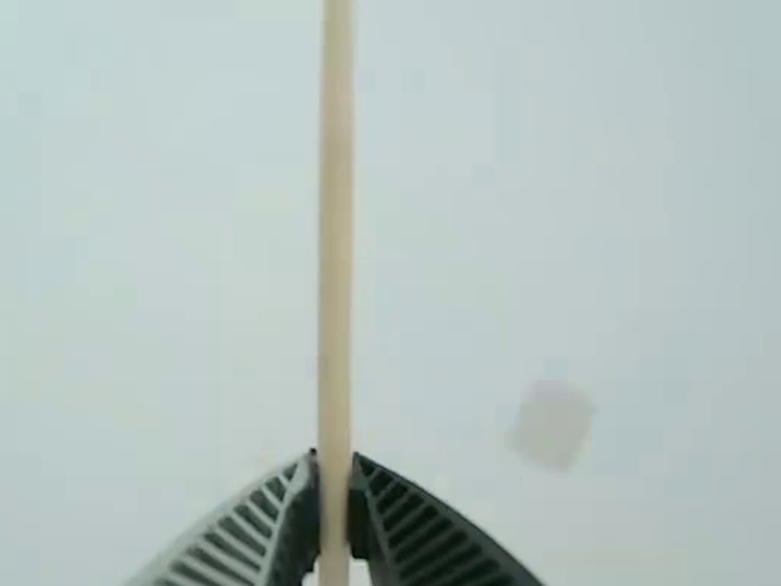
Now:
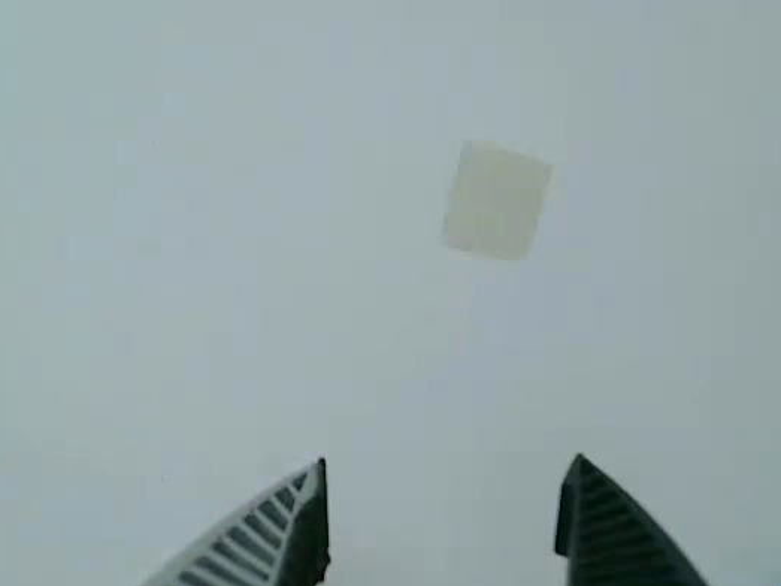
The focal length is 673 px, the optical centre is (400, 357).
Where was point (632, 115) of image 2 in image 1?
[688, 376]
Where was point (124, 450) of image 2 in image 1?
hidden
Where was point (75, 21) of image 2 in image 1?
[320, 233]
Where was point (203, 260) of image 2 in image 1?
[350, 406]
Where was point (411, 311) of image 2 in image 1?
[491, 483]
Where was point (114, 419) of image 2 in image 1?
hidden
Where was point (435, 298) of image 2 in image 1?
[512, 477]
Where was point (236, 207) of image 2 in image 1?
[385, 374]
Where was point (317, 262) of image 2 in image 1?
[430, 427]
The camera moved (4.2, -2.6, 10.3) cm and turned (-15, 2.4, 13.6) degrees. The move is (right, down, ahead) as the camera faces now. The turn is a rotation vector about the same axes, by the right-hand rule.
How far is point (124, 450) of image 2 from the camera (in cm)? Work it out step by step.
Match in image 1: hidden, so can't triangulate
Depth by eye ~ 36.2 cm
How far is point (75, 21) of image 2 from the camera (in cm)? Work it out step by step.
Match in image 1: (320, 233)
Lens distortion: small
Without the rotation = (320, 233) rotated by (15, -2.4, -13.6) degrees = (232, 66)
Parallax in x = 232 - 75 = 157 px
Pixels from centre = 232 - 400 = -168 px
Depth = (focal length * move right - pixels from centre * move ahead) / parallax = (673 * 4.2 - (-168) * 10.3) / 157 = (2826.6 - (-1730.4)) / 157 = 4557 / 157 = 29.0 cm
